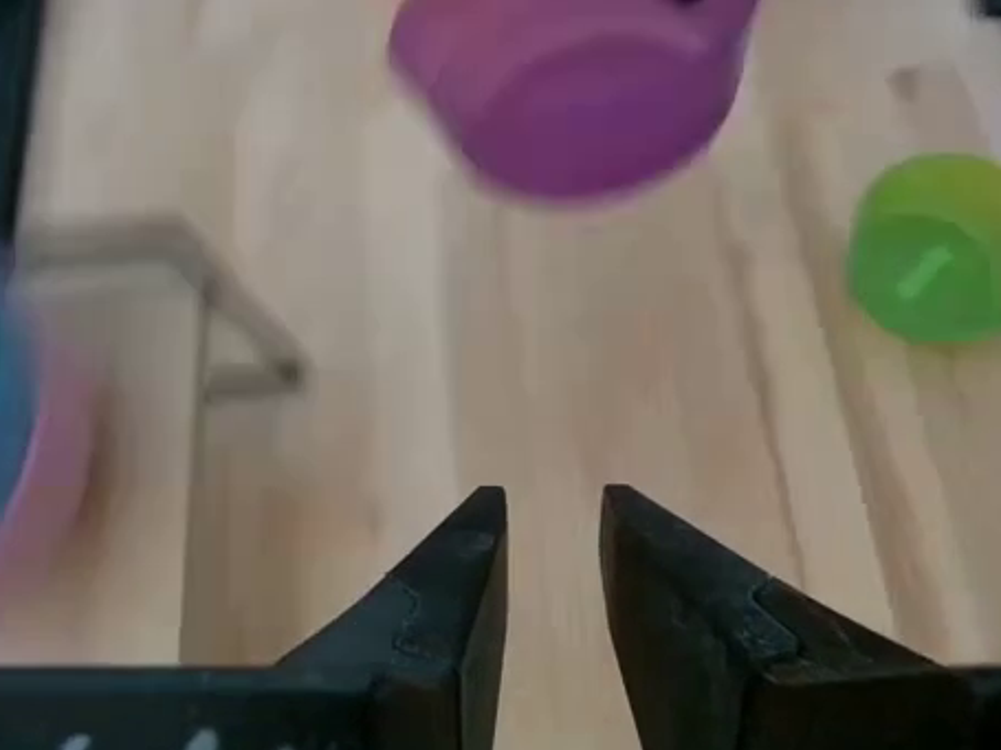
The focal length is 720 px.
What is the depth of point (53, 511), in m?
0.231
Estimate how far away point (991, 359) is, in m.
0.429
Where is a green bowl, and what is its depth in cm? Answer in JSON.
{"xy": [960, 249], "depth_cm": 44.8}
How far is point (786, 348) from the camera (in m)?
0.439
